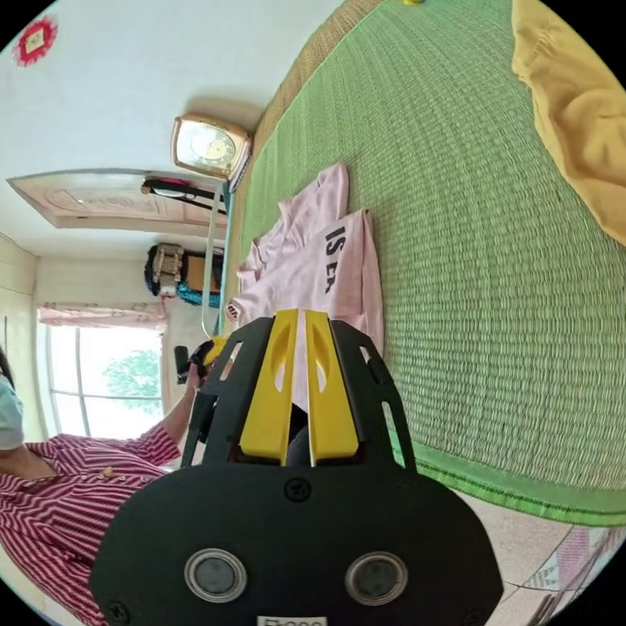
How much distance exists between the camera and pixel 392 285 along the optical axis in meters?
0.216

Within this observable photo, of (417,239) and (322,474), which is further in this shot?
(417,239)

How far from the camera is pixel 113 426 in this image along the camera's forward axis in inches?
91.11

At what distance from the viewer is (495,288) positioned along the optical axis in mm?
129

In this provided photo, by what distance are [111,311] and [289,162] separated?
10.312 ft

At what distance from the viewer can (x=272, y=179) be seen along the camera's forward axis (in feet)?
1.888

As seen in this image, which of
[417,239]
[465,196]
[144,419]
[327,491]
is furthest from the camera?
[144,419]

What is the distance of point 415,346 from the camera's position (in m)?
0.183

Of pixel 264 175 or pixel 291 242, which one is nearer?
pixel 291 242

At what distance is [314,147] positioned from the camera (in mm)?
373

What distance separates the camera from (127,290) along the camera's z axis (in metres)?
2.382

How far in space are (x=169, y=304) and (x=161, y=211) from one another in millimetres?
1562

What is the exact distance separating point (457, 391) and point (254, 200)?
0.798m

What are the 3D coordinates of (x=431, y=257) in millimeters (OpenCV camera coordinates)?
(105, -49, 178)

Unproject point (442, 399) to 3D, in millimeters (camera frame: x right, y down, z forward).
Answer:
(104, 68, 152)

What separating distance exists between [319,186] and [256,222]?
0.395 meters

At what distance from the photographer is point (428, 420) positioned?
158 millimetres

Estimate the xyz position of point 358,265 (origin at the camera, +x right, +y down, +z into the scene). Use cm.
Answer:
(5.1, -5.3, 24.2)

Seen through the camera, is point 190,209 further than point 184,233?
No

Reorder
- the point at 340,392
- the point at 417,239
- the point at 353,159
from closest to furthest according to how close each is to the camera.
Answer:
1. the point at 340,392
2. the point at 417,239
3. the point at 353,159

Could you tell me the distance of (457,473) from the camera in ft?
0.413

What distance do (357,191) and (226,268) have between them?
94.3cm

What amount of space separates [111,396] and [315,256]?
3890 millimetres
